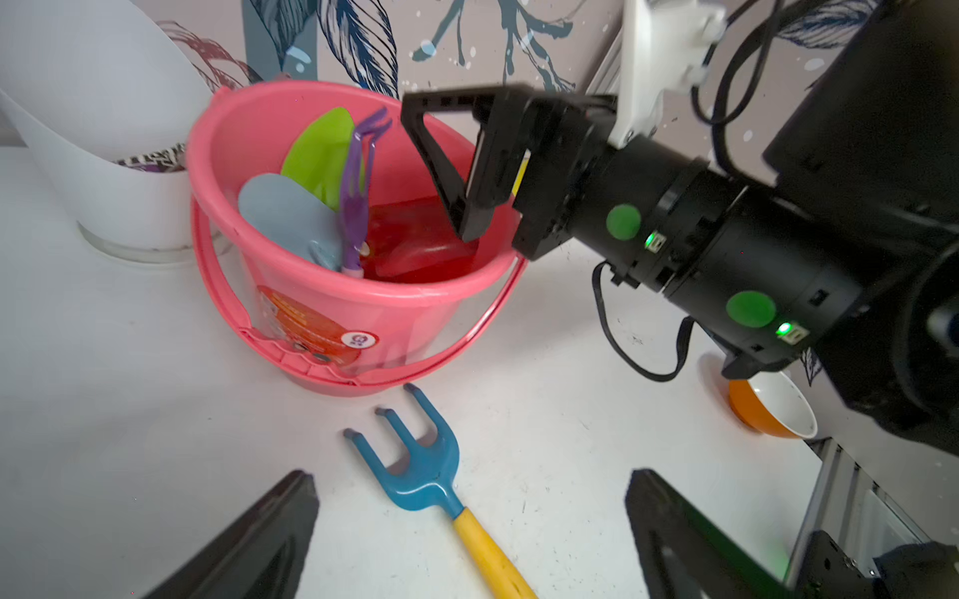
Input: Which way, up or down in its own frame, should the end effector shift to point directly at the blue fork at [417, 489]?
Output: down
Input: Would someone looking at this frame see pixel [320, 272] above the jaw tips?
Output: yes
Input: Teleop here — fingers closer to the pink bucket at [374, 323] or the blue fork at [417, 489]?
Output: the pink bucket
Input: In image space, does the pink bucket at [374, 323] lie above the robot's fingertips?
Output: yes
